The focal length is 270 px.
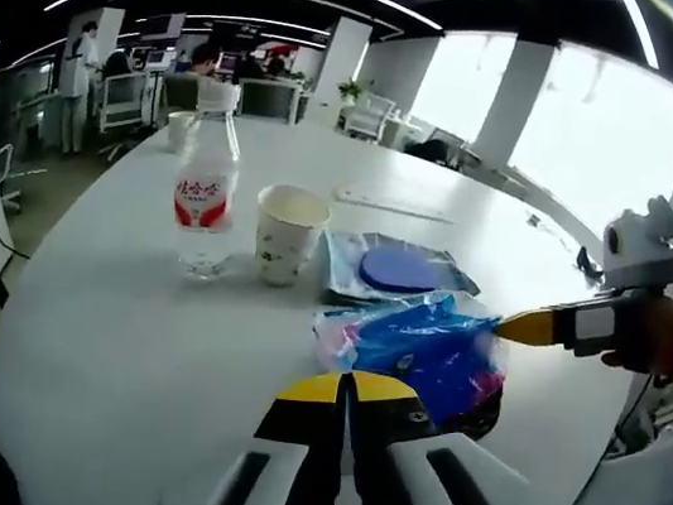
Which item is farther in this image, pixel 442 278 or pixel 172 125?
pixel 172 125

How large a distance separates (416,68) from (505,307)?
485.2 cm

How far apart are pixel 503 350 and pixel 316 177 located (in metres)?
0.454

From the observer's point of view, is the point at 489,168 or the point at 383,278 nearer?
the point at 383,278

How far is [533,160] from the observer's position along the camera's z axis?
2.039 meters

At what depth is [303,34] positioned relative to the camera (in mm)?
4486

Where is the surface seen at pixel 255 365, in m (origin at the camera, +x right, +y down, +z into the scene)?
(-0.062, 0.087, 0.186)

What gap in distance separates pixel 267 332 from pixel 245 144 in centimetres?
52.8

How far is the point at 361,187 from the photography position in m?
0.554

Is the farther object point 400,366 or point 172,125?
point 172,125

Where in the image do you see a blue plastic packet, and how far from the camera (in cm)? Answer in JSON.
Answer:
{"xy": [424, 350], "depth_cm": 16.0}

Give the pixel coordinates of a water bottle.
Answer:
(205, 197)

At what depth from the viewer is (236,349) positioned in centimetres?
19.2

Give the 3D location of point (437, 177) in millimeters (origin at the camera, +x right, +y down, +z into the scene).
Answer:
(367, -275, 897)

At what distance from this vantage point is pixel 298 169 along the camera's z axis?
0.534m

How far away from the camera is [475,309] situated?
0.197 m

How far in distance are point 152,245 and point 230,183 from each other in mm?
143

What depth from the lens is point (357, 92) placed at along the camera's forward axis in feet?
9.954

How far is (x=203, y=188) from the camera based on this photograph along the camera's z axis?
177 mm

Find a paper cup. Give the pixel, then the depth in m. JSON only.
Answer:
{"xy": [284, 234], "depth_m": 0.217}
